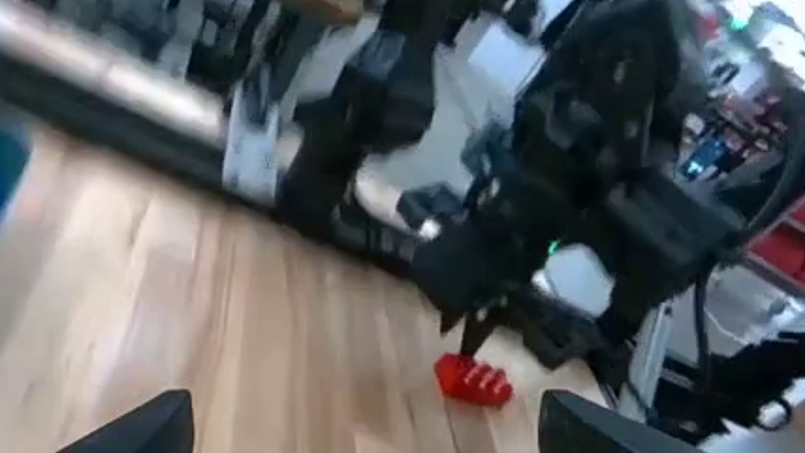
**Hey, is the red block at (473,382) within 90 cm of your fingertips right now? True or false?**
True.

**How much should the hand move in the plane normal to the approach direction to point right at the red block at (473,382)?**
11.7 cm right; 16.7 cm down.

